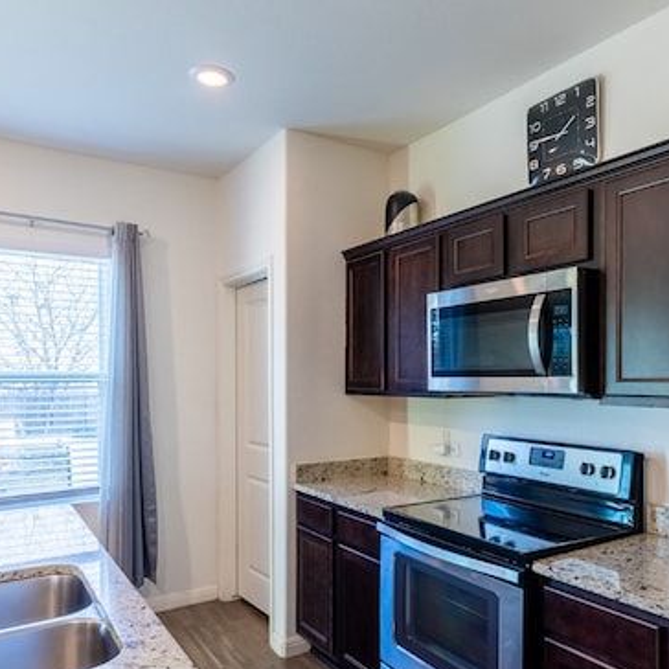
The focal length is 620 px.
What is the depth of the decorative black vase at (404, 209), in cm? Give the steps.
Edge pixels: (401, 190), (401, 231)
True size ≈ 21.3 cm
Size in pixels = 231 - 190 = 41 px
Depth = focal length * true size / size in pixels = 620 * 21.3 / 41 = 322.1 cm
